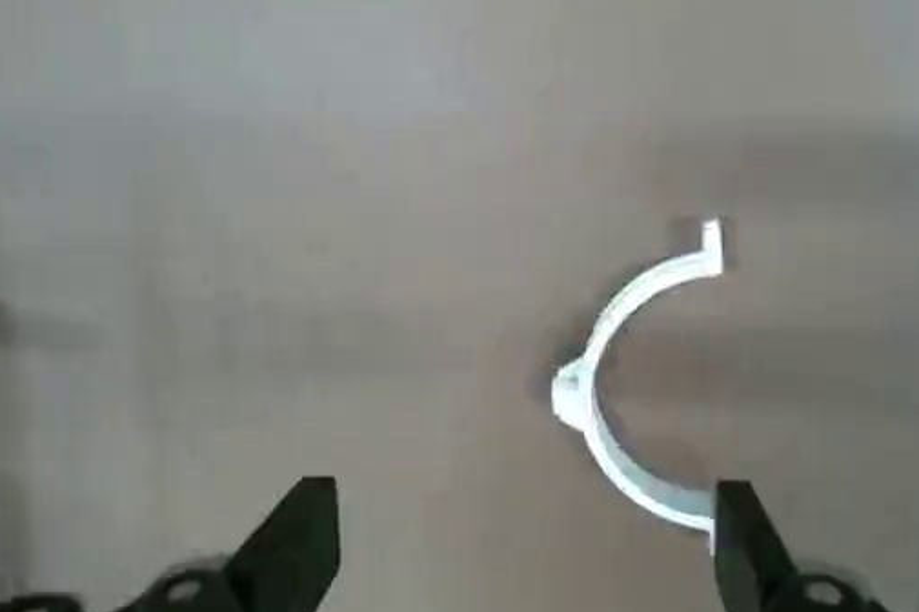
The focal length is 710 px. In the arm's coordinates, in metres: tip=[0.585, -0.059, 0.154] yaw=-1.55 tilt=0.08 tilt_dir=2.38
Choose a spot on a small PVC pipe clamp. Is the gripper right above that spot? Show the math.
Small PVC pipe clamp: pixel (686, 507)
Where the gripper would land: (575, 315)
Gap right in the image ≈ 0.051 m
Gap up in the image ≈ -0.089 m
Image right, in the arm's axes = (cos(yaw), sin(yaw)) = (cos(-1.55), sin(-1.55)) = (0.021, -1.000)
Image up, in the arm's axes = (-sin(yaw), cos(yaw)) = (1.000, 0.021)
Move = gap right * image right + gap up * image up = 0.051 * (0.021, -1.000) + (-0.089) * (1.000, 0.021) = (-0.088, -0.053) m
New position = tip + move = (0.585, -0.059) + (-0.088, -0.053) = (0.497, -0.112) m
Distance to move = sqrt((-0.088)^2 + (-0.053)^2) = 0.103 m
Lined up (within 0.02 m)? 0.103 >= 0.02, so no
